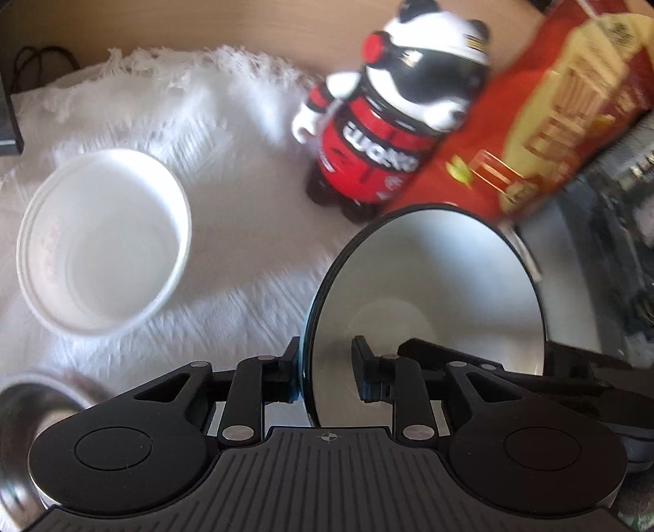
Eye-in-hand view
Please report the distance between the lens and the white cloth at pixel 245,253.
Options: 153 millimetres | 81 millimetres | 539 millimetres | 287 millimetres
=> 287 millimetres
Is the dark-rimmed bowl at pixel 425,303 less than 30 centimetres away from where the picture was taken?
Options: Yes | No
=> Yes
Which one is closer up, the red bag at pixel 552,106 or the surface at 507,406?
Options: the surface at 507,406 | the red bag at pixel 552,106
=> the surface at 507,406
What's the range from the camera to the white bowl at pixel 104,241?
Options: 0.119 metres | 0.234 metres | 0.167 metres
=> 0.234 metres
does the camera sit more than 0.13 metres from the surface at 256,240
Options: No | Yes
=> Yes
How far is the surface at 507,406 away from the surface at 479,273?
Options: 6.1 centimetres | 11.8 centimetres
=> 11.8 centimetres
